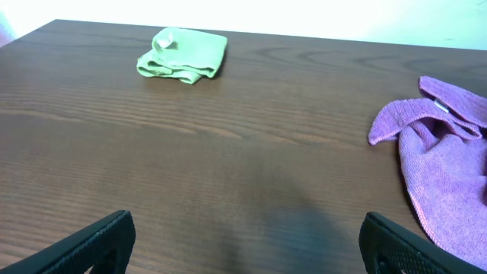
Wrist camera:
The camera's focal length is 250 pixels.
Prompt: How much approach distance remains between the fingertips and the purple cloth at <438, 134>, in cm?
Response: 23.3 centimetres

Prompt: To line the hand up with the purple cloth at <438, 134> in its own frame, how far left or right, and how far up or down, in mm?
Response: right 265 millimetres; down 71 millimetres

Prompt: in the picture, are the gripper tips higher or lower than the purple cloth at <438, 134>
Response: lower

